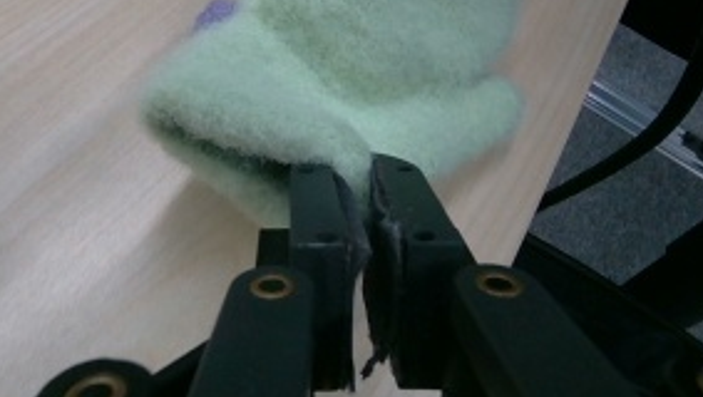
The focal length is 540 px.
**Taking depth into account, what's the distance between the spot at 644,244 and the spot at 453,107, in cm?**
108.9 cm

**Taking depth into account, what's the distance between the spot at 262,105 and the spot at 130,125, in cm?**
6.2 cm

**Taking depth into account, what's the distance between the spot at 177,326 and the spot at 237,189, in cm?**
4.3 cm

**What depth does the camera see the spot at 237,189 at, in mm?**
96 mm

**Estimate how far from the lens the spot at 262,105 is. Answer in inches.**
3.6 in

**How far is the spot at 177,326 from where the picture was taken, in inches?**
4.7 in

